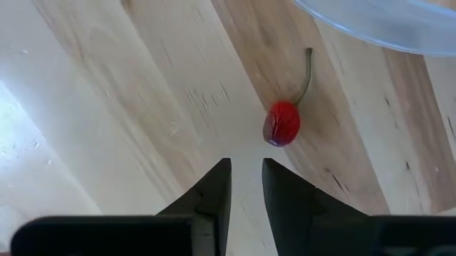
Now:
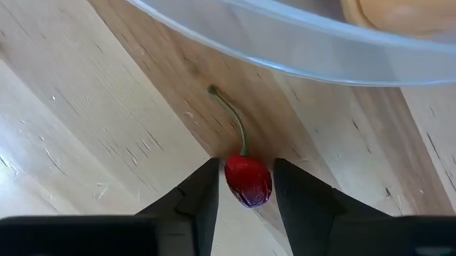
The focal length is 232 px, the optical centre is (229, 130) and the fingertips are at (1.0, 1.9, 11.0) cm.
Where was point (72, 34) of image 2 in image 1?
[182, 2]
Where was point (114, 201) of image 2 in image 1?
[182, 140]
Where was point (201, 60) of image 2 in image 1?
[275, 34]
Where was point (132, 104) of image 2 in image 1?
[215, 60]
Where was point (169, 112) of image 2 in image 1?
[241, 71]
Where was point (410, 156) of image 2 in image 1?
[430, 135]
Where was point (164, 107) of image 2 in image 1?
[238, 66]
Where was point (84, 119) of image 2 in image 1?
[175, 67]
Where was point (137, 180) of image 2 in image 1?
[204, 124]
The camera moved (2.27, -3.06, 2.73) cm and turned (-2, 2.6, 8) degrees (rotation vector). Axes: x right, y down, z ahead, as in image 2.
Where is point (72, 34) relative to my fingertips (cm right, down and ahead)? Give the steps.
Same point in image 1: (182, 2)
Lens distortion: small
With the camera's turn undone = (182, 2) rotated by (2, -2.6, -8) degrees = (151, -2)
Parallax in x = 151 - 72 = 79 px
Pixels from centre = 151 - 229 = -78 px
Depth = (focal length * move right - pixels from centre * move ahead) / parallax = (232 * 2.27 - (-78) * 2.73) / 79 = (526.64 - (-212.94)) / 79 = 739.58 / 79 = 9.4 cm
Right of the camera ~ -6.5 cm
Down from the camera ~ -3.9 cm
From the fingertips = (right, down, depth) - fingertips = (-6.5, -3.9, 9.4) - (1.0, 1.9, 11.0) = (-7.5, -5.8, -1.6) cm
Between the fingers? no
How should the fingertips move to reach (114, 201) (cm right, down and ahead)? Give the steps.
Same point in image 1: (182, 140)
Lens distortion: small
With the camera's turn undone = (182, 140) rotated by (2, -2.6, -8) degrees = (172, 139)
Parallax in y = 139 - 201 = -62 px
Pixels from centre = 139 - 130 = 9 px
Depth = (focal length * move down - pixels from centre * move ahead) / parallax = (232 * (-3.06) - 9 * 2.73) / (-62) = (-709.92 - 24.57) / (-62) = -734.49 / (-62) = 11.8 cm
Right of the camera = (x - centre x) * depth / focal length = (114 - 229) * 11.8 / 232 = -5.8 cm
Down from the camera = (y - centre y) * depth / focal length = (201 - 130) * 11.8 / 232 = 3.6 cm
From the fingertips = (right, down, depth) - fingertips = (-5.8, 3.6, 11.8) - (1.0, 1.9, 11.0) = (-6.8, 1.7, 0.8) cm
Between the fingers? no
